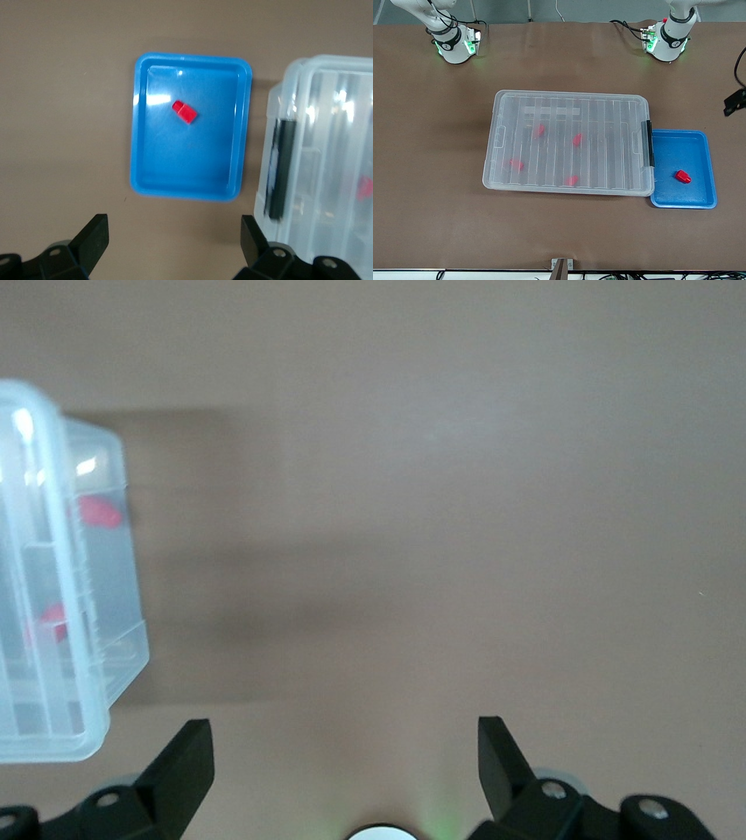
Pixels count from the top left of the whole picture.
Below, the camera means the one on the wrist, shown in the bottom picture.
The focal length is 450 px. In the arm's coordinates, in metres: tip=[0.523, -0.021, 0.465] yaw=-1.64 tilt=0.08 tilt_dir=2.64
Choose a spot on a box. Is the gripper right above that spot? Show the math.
Box: pixel (70, 595)
Going straight down, the gripper lands at: (375, 542)
Gap right in the image ~ -0.300 m
Gap up in the image ~ -0.022 m
Image right, in the arm's axes = (cos(yaw), sin(yaw)) = (cos(-1.64), sin(-1.64)) = (-0.069, -0.998)
Image up, in the arm's axes = (-sin(yaw), cos(yaw)) = (0.998, -0.069)
Move = gap right * image right + gap up * image up = -0.300 * (-0.069, -0.998) + (-0.022) * (0.998, -0.069) = (-0.001, 0.301) m
Goal = tip + move = (0.523, -0.021) + (-0.001, 0.301) = (0.522, 0.280) m
Distance to move = sqrt((-0.001)**2 + 0.301**2) = 0.301 m
Lined up (within 0.02 m)? 0.301 >= 0.02, so no
